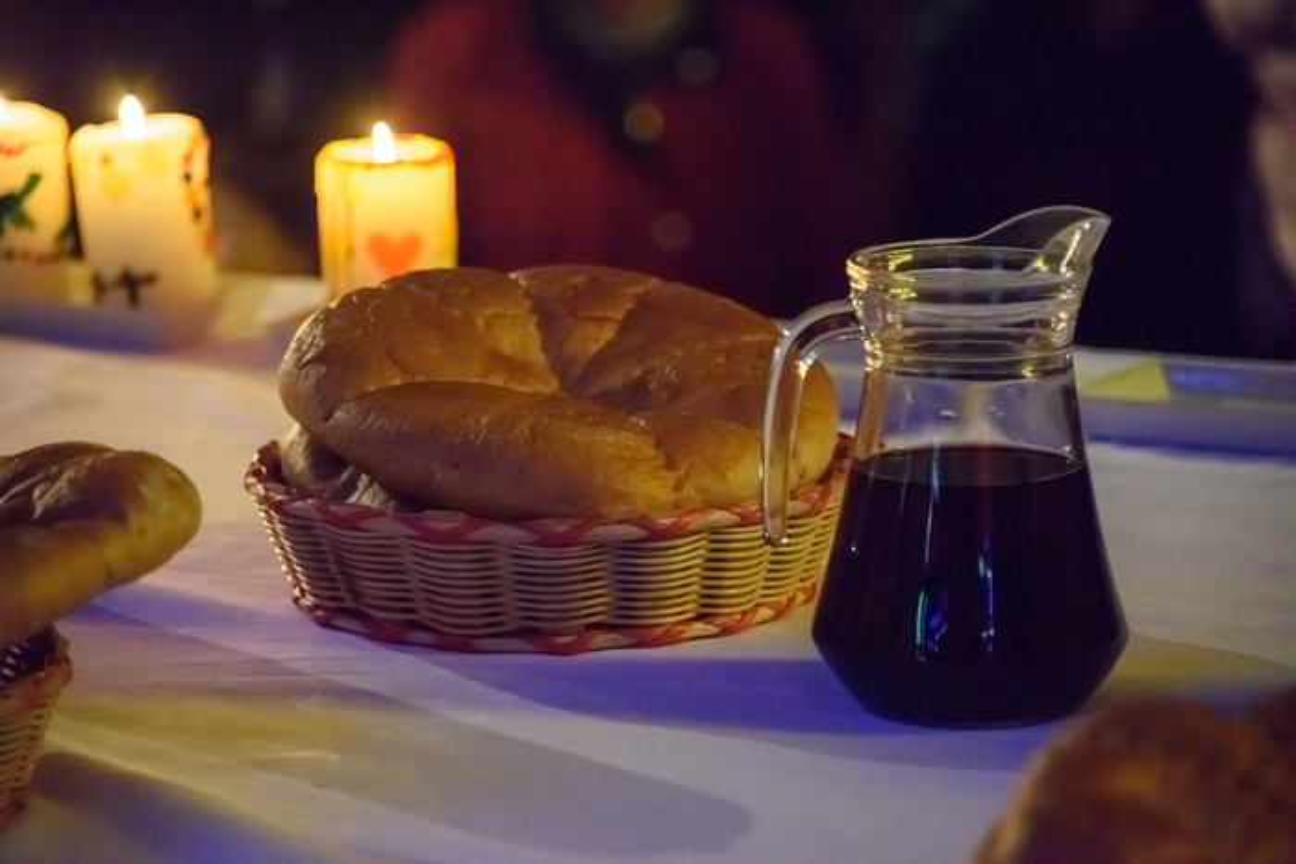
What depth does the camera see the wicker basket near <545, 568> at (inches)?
38.2
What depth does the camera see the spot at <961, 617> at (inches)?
34.5
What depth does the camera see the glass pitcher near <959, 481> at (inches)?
34.8
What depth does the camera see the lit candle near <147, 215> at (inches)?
62.7
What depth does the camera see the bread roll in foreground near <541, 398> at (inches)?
40.6
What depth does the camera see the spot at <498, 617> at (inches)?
39.2
